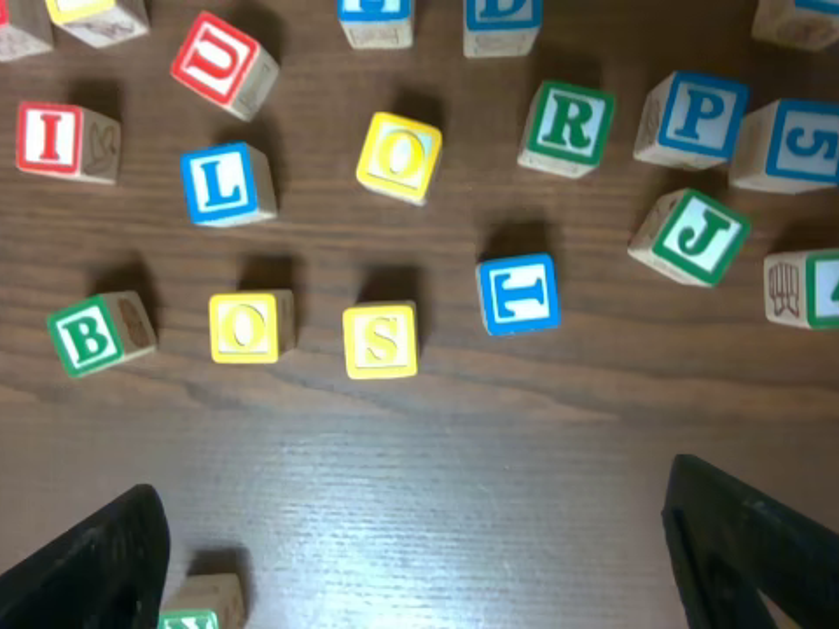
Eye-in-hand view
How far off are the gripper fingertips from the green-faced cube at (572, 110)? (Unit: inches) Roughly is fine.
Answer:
About 7in
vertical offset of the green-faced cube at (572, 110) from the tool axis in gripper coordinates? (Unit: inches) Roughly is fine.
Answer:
Up: 2in
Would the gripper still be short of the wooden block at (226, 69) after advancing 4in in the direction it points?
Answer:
Yes
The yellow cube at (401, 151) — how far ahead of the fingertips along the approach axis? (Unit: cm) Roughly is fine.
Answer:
About 17cm
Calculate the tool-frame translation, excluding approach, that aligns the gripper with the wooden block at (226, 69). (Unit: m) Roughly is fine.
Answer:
Left: 0.07m, then up: 0.07m
